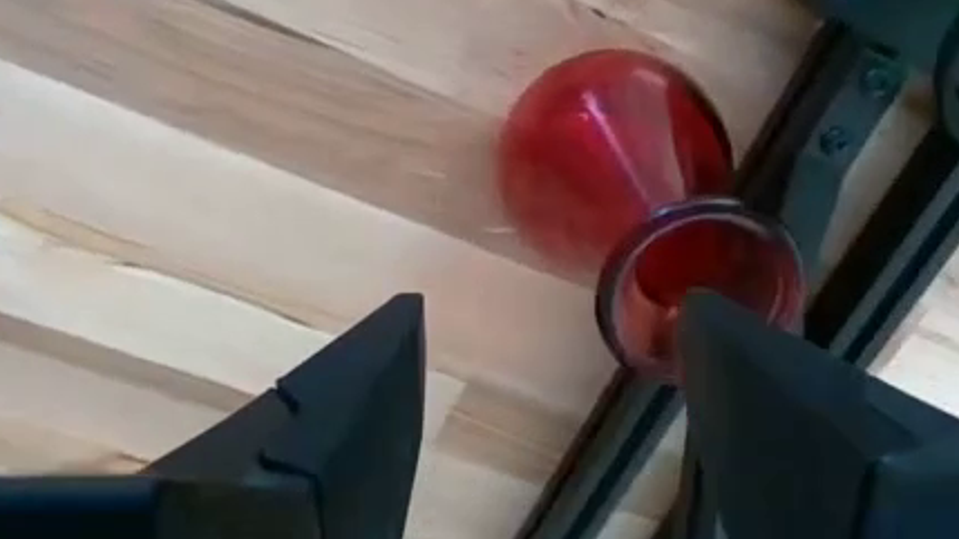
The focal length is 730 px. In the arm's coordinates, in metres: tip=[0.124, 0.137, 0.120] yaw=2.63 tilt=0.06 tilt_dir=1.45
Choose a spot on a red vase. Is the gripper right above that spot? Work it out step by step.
Red vase: at (613, 153)
Where the gripper would land: (511, 85)
Error right in the picture ≈ 0.025 m
Error up in the picture ≈ -0.008 m
Picture right, in the arm's axes = (cos(yaw), sin(yaw)) = (cos(2.63), sin(2.63)) = (-0.872, 0.490)
Picture up, in the arm's axes = (-sin(yaw), cos(yaw)) = (-0.490, -0.872)
Move = error right × picture right + error up × picture up = 0.025 × (-0.872, 0.490) + (-0.008) × (-0.490, -0.872) = (-0.018, 0.019) m
Goal = tip + move = (0.124, 0.137) + (-0.018, 0.019) = (0.106, 0.156) m
Length of the move = √((-0.018)² + 0.019²) = 0.026 m
Lined up (within 0.02 m)? 0.026 ≥ 0.02, so no
